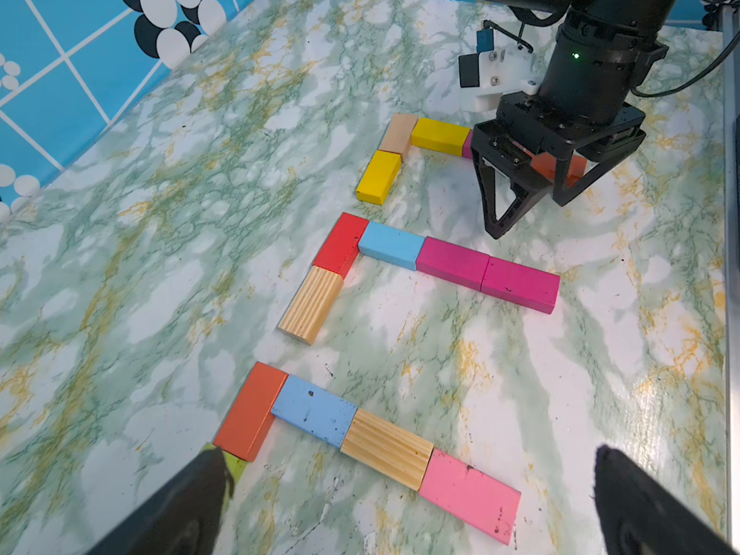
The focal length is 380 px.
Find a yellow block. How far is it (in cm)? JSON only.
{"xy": [381, 172], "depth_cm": 40.1}
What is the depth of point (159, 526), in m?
0.073
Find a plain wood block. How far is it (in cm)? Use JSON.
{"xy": [381, 446], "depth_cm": 26.6}
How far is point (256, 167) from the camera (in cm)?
44.3
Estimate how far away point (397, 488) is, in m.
0.264
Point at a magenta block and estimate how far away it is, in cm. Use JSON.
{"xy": [522, 284], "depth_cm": 32.0}
